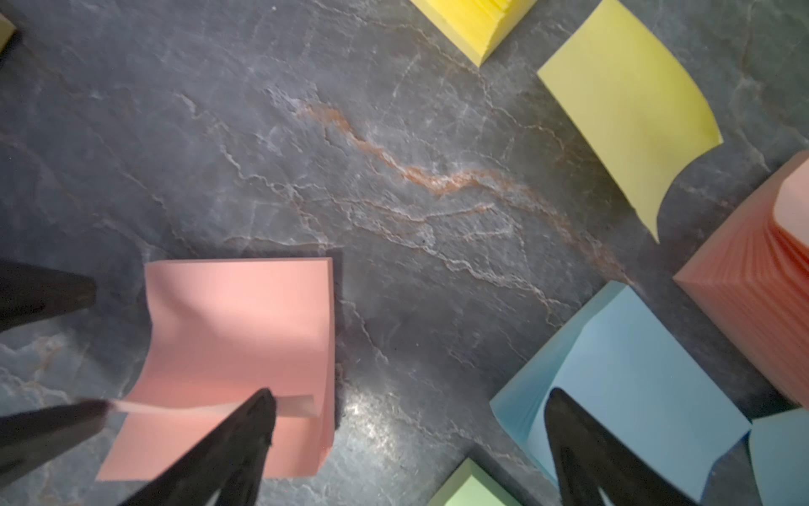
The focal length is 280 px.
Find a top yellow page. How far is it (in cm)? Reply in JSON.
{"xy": [625, 90], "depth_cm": 12.4}
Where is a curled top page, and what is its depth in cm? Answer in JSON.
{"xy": [242, 317], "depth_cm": 12.4}
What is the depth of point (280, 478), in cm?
13.0
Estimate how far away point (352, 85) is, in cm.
13.0
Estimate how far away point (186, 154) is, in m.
0.130
